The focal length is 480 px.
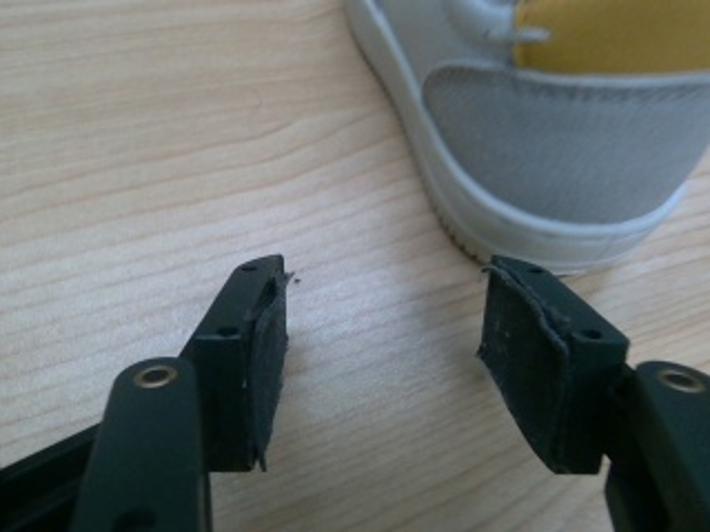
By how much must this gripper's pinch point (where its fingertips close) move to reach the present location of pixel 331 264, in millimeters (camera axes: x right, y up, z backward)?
(-12, 8, -11)

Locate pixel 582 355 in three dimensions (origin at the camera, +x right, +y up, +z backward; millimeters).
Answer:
(32, -13, -68)

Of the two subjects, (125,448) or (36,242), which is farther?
(36,242)

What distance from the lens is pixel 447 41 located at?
10.1cm

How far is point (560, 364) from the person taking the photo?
0.071 m

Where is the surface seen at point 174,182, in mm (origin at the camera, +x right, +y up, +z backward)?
(-51, 24, -135)

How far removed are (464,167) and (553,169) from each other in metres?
0.021

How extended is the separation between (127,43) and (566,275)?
0.524 feet

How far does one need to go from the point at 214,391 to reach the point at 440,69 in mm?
82

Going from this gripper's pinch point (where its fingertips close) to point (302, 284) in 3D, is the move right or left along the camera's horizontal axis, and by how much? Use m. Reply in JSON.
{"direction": "left", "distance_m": 0.019}

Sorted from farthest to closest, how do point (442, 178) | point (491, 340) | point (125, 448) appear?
point (442, 178), point (491, 340), point (125, 448)

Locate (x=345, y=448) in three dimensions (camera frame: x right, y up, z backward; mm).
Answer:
(-2, -39, -103)

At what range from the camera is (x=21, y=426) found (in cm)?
10.1

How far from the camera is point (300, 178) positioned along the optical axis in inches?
5.44

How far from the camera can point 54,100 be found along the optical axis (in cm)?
14.8

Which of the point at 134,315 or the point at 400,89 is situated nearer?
the point at 134,315

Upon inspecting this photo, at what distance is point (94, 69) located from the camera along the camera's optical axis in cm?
15.6

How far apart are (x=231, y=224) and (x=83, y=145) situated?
55mm

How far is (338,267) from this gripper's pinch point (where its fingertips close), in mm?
16

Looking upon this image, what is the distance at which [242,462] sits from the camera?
72 millimetres

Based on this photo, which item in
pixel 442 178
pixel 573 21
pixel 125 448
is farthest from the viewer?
pixel 442 178

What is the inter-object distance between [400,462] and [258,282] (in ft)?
0.164

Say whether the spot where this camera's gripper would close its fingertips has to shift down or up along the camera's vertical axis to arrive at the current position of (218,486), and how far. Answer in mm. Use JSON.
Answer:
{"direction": "down", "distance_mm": 38}

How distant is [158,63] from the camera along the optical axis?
0.159 meters

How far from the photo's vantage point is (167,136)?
0.471 ft

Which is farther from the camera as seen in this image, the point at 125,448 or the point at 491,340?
the point at 491,340

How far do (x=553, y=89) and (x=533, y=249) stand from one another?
0.120 feet
